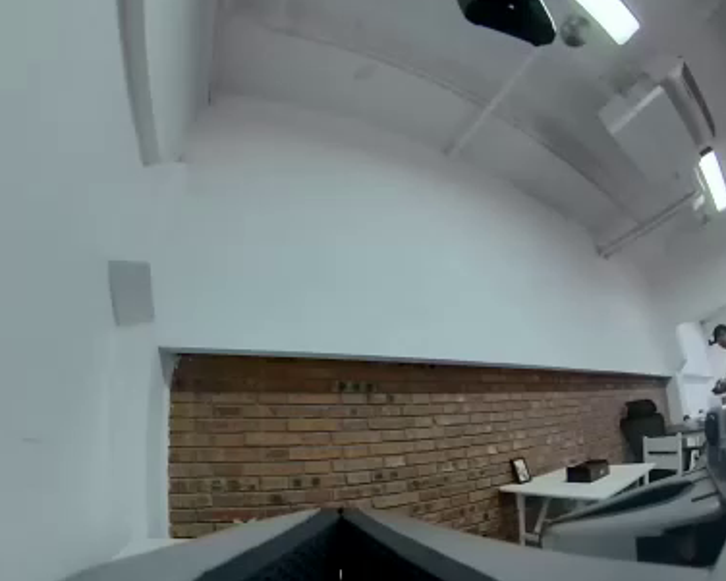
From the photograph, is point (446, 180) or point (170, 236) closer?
point (170, 236)

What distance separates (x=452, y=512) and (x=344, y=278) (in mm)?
1259

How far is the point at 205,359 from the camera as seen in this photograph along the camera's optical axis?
1.071 metres

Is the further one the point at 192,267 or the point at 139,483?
the point at 192,267

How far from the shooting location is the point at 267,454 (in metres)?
0.974

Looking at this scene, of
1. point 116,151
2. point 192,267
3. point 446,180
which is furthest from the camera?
point 446,180

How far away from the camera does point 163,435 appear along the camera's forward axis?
839 mm

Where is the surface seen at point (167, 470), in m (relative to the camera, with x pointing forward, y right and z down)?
(0.797, -0.741, 0.639)

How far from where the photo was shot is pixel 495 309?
1674 millimetres

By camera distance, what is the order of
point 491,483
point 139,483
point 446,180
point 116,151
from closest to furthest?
point 139,483, point 116,151, point 491,483, point 446,180

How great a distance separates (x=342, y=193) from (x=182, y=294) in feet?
3.255

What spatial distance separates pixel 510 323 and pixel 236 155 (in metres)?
1.822

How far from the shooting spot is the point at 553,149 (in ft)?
7.666

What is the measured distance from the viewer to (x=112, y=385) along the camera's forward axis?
724 millimetres

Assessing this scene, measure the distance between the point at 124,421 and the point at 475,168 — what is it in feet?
9.415

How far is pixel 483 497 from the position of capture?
121.4 cm

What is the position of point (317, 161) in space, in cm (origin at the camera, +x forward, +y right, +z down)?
(168.9, -25.2, -76.4)

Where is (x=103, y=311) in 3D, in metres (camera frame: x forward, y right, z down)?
(0.732, -0.825, 0.021)

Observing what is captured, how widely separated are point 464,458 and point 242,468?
1093 millimetres

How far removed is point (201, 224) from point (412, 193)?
1.254m

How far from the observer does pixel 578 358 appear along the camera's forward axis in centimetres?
185.9

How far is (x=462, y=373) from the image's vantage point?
1.534 metres

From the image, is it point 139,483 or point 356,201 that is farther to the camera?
point 356,201
